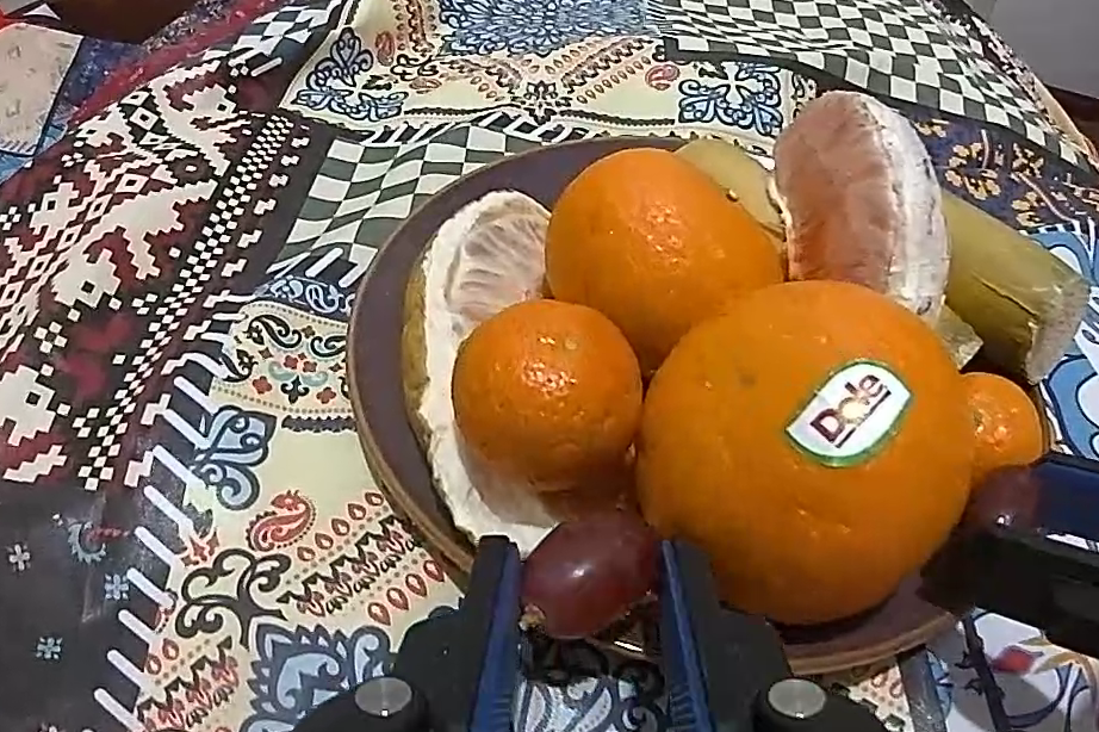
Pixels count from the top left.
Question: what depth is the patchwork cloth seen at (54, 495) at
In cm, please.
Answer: 13.6 cm.

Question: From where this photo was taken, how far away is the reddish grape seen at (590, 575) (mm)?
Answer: 119 mm.

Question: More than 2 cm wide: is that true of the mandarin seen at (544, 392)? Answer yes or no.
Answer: Yes.

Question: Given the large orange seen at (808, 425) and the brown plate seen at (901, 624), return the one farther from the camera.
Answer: The brown plate.

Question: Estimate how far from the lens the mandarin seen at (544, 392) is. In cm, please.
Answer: 13.0 cm.

